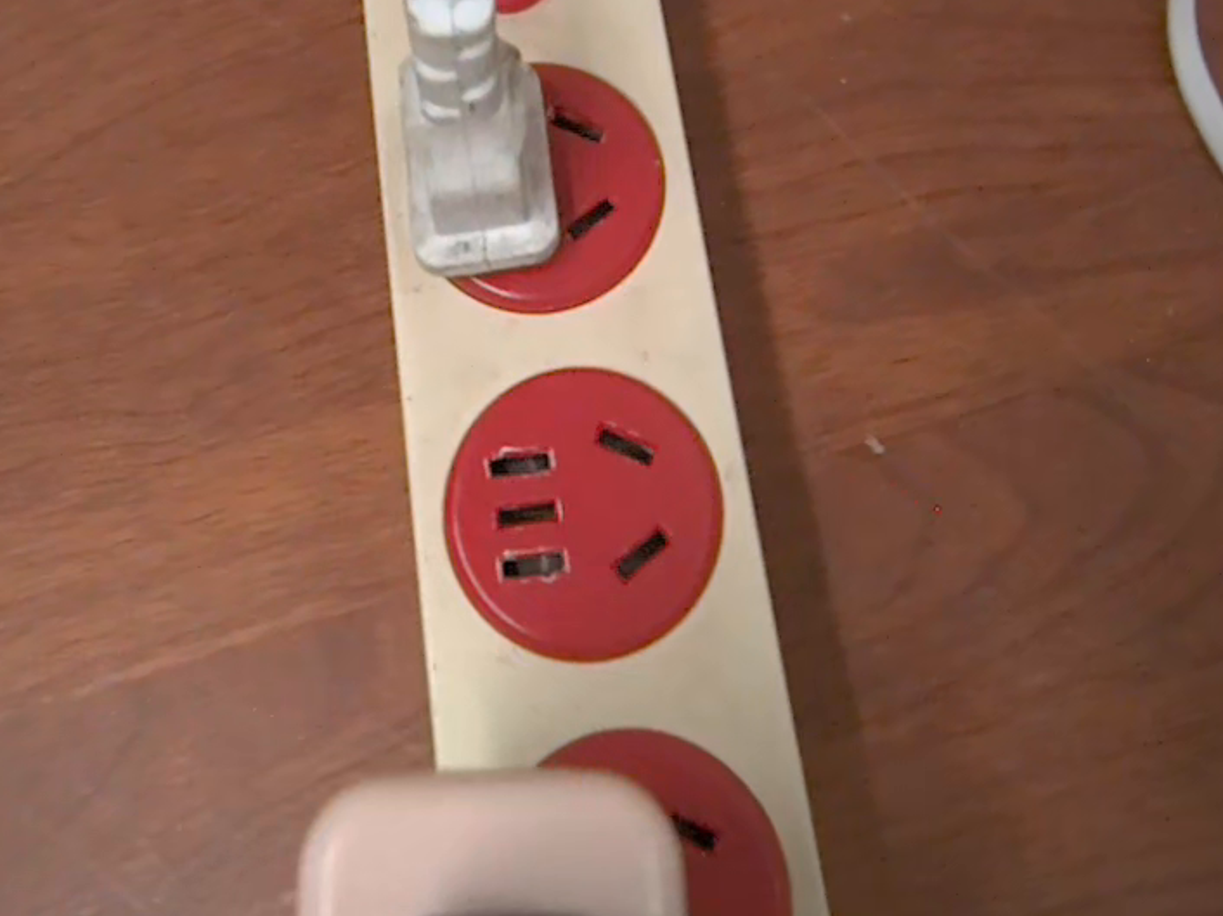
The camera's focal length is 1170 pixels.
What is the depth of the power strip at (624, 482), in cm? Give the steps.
True span ≈ 4.4 cm
Edge pixels: (414, 521), (744, 461)
Apparent span = √((744 - 414)² + (521 - 461)²) = 335 px
Depth = focal length × true span / apparent span = 1170 × 4.4 / 335 = 15.4 cm
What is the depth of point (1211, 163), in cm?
18.9
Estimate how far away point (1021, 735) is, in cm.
16.7
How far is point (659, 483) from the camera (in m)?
0.154
